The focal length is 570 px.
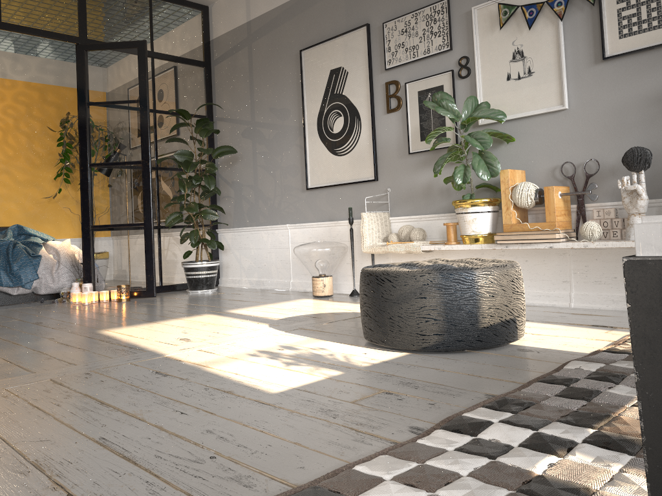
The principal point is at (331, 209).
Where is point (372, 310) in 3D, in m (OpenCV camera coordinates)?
(0.17, 0.43, 2.44)

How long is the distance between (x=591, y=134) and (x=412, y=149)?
127 centimetres

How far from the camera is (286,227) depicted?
17.1ft

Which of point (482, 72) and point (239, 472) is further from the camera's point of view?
point (482, 72)

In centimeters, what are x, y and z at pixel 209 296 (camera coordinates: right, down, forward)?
(-105, 76, 495)

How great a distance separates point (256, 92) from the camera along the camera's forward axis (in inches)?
218

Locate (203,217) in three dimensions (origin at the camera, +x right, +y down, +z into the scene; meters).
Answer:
(-1.17, 0.08, 5.25)

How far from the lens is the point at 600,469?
1.11m

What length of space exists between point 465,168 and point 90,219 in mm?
3397

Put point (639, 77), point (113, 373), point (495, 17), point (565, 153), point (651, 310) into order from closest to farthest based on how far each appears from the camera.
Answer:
point (651, 310)
point (113, 373)
point (639, 77)
point (565, 153)
point (495, 17)

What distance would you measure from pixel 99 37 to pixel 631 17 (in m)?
4.41

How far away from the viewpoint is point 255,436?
144cm

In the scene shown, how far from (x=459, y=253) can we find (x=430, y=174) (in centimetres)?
61

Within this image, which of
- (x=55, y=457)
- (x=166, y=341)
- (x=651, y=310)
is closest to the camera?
(x=651, y=310)

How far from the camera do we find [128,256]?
5082mm

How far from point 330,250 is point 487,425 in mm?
2991

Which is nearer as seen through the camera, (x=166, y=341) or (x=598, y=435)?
(x=598, y=435)

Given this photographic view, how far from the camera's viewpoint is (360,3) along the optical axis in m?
4.56

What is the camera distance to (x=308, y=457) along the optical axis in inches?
50.9

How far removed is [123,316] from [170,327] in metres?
0.81

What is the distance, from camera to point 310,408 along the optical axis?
1656 mm

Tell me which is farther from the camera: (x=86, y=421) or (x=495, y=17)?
(x=495, y=17)

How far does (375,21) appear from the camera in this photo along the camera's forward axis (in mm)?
4439
